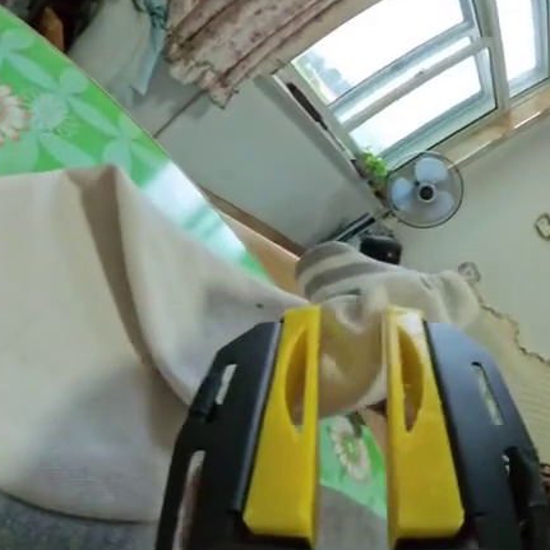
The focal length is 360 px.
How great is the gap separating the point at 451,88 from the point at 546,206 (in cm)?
140.1

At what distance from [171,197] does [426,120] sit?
330.5 cm

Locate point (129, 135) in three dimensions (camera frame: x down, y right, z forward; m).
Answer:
(-0.149, -0.159, 0.361)

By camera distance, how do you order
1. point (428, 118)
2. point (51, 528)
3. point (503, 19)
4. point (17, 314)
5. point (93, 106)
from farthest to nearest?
point (428, 118)
point (503, 19)
point (93, 106)
point (17, 314)
point (51, 528)

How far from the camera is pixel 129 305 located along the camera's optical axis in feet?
0.704

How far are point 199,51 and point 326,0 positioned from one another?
0.652 m

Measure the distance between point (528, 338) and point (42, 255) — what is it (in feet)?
10.962

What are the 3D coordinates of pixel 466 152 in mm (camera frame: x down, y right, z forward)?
(-1204, 1748, 2964)

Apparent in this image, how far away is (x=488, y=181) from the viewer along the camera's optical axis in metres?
3.006

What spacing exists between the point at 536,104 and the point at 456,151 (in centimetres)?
97.4

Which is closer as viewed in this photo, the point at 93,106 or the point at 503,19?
the point at 93,106

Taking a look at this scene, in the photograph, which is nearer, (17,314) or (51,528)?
(51,528)

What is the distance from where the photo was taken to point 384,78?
2.546 meters

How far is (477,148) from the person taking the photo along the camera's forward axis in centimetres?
291.0

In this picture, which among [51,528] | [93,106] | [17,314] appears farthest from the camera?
[93,106]

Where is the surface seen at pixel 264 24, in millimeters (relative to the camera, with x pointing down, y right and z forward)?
(-1179, -93, 1488)

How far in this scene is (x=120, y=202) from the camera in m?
0.241

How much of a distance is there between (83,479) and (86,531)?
0.073ft

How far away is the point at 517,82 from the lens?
2695 mm

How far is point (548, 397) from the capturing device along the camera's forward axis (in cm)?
223.1

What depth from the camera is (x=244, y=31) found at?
1.474 m

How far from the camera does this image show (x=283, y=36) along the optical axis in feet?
5.108
